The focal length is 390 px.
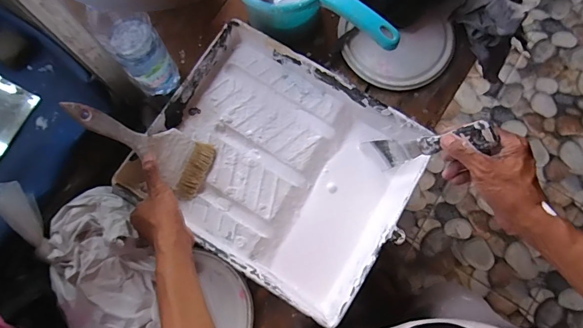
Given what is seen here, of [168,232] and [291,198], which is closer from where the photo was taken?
[168,232]

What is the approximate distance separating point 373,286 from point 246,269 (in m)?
0.810

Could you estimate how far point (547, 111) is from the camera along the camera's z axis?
1435 mm

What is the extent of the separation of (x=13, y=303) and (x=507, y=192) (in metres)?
0.601

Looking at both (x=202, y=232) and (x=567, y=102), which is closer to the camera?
(x=202, y=232)

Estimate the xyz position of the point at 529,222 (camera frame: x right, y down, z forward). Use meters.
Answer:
(0.225, 0.055, 0.378)

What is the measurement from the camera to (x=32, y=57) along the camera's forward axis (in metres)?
0.599

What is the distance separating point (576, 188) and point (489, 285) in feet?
1.504

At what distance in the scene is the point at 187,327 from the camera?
0.349m

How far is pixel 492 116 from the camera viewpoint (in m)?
1.414

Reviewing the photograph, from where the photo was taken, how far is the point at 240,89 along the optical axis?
576 mm

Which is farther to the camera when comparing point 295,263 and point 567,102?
point 567,102

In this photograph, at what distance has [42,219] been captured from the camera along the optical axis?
0.522 m

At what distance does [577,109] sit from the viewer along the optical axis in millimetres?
1426

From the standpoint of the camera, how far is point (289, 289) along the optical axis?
1.720ft

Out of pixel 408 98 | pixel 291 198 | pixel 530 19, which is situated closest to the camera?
pixel 291 198

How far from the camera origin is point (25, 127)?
56.3 centimetres

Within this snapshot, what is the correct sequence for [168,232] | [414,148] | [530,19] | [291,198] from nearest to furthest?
[168,232], [414,148], [291,198], [530,19]

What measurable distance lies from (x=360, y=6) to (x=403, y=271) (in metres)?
0.984

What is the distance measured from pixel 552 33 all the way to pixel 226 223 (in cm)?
154.0

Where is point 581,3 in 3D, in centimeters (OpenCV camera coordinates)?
(109.0, -60.4, 151.6)

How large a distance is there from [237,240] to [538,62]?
4.655ft

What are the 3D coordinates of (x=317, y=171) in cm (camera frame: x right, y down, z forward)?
(3.7, 1.2, 57.1)
